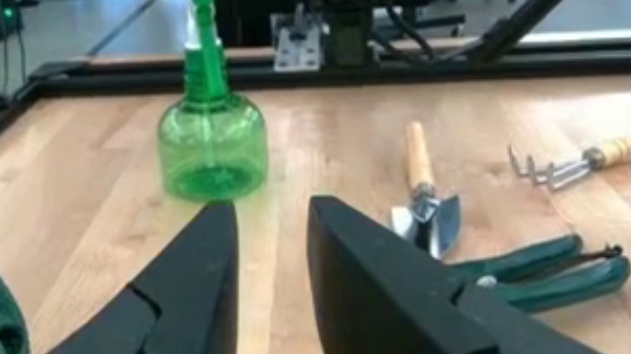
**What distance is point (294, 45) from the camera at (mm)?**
The camera is separated from point (294, 45) by 815 millimetres.

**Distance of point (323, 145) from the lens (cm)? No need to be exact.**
Along the camera's viewing axis, point (323, 145) is 60 centimetres out.

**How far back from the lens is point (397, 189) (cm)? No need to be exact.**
The camera is separated from point (397, 189) by 52 centimetres.

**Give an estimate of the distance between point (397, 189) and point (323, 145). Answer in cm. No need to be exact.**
The segment joining point (397, 189) and point (323, 145) has a length of 10 centimetres.

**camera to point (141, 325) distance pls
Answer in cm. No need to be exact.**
Looking through the camera, point (141, 325) is about 7 centimetres away.

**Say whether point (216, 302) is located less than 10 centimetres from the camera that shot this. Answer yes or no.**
Yes.

